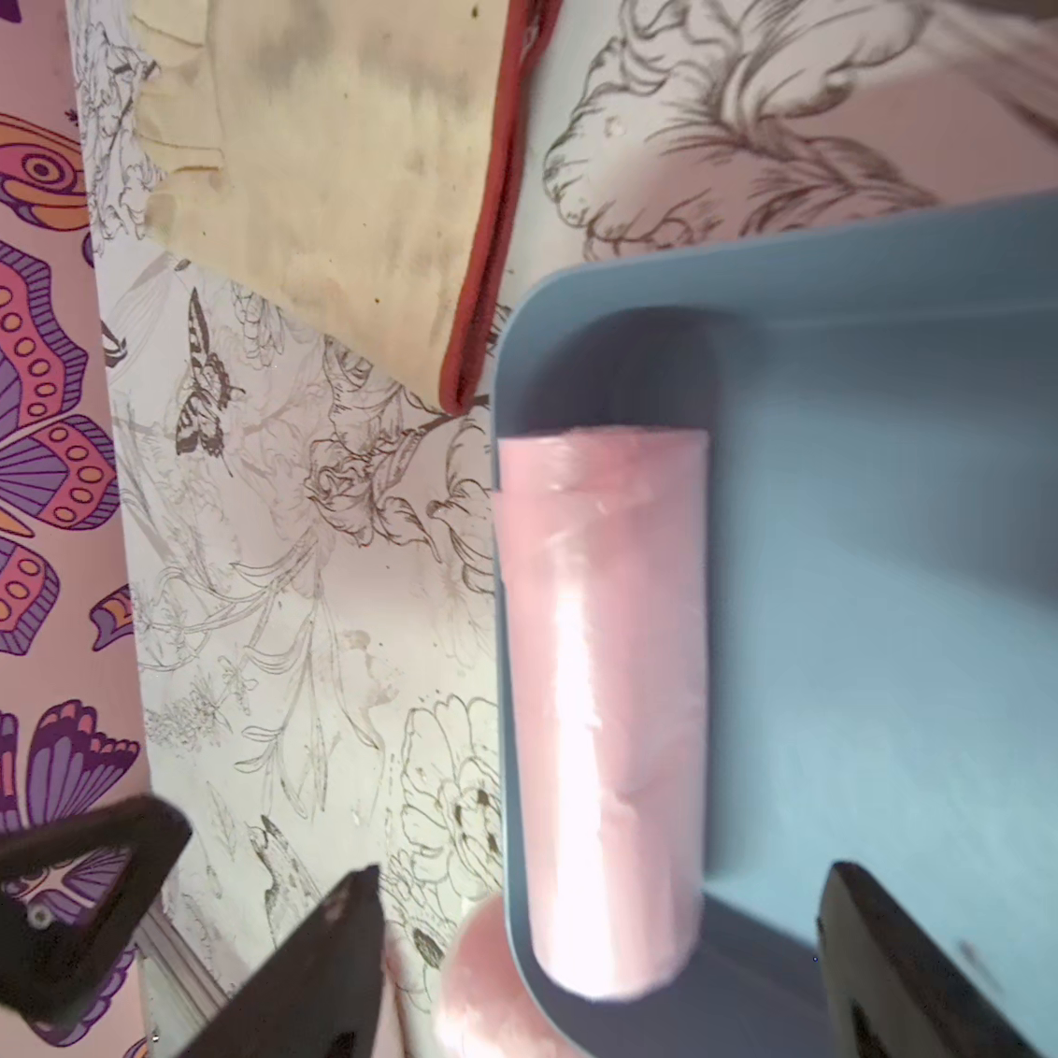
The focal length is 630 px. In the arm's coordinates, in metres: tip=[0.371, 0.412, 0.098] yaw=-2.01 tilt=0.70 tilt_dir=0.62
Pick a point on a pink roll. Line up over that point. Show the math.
Pink roll: at (602, 493)
Where the gripper would land: (799, 728)
Error right in the image ≈ -0.029 m
Error up in the image ≈ 0.056 m
Image right, in the arm's axes = (cos(yaw), sin(yaw)) = (cos(-2.01), sin(-2.01)) = (-0.425, -0.905)
Image up, in the arm's axes = (-sin(yaw), cos(yaw)) = (0.905, -0.425)
Move = error right × image right + error up × image up = -0.029 × (-0.425, -0.905) + 0.056 × (0.905, -0.425) = (0.063, 0.002) m
Target = tip + move = (0.371, 0.412) + (0.063, 0.002) = (0.434, 0.414) m
Length of the move = √(0.063² + 0.002²) = 0.063 m
Lined up already (within 0.02 m)? 0.063 ≥ 0.02, so no
